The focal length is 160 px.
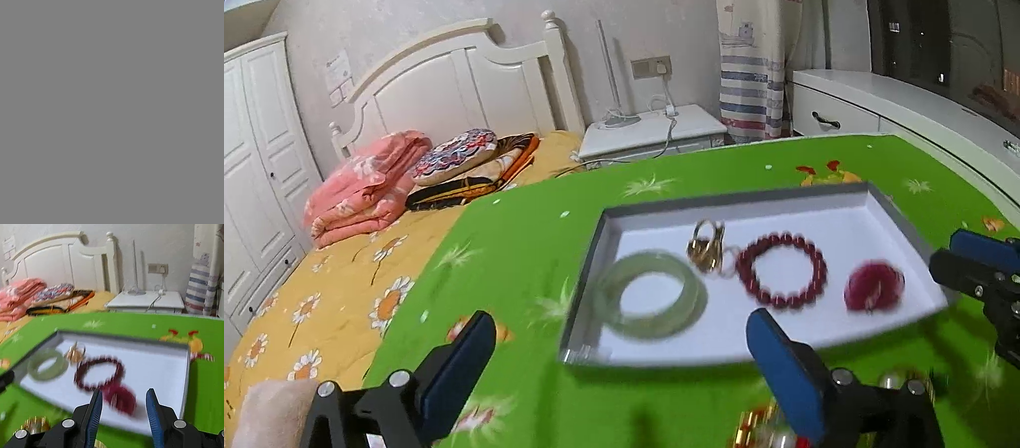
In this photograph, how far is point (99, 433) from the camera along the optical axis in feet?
0.537

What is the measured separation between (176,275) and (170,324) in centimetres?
104.2

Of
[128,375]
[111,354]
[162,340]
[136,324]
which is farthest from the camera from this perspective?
[136,324]

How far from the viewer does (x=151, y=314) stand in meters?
0.448

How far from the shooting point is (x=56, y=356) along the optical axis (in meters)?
0.297

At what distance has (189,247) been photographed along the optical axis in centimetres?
105.7

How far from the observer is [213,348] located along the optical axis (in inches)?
10.82

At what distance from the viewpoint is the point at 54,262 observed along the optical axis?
143.2cm

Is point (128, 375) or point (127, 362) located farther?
point (127, 362)

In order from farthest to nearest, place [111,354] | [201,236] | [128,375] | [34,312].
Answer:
1. [34,312]
2. [201,236]
3. [111,354]
4. [128,375]

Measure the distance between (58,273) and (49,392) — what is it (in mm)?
1522

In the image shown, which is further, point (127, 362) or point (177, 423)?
point (127, 362)

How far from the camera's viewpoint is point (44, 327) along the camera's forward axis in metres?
0.484

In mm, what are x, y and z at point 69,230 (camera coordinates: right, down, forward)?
(-425, -1033, 1264)

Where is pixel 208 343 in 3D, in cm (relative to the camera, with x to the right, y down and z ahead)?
(20.4, 1.1, 29.4)

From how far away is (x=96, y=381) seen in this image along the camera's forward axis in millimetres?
240

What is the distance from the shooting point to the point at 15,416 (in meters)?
0.192

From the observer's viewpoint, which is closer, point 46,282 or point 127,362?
point 127,362

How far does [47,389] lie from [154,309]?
35.23 inches

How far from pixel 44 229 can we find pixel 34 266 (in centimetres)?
43.2

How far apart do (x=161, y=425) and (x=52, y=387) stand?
213 millimetres

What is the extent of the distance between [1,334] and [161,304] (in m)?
1.182

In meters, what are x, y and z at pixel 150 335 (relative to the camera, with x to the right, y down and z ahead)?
(0.086, -0.003, 0.352)
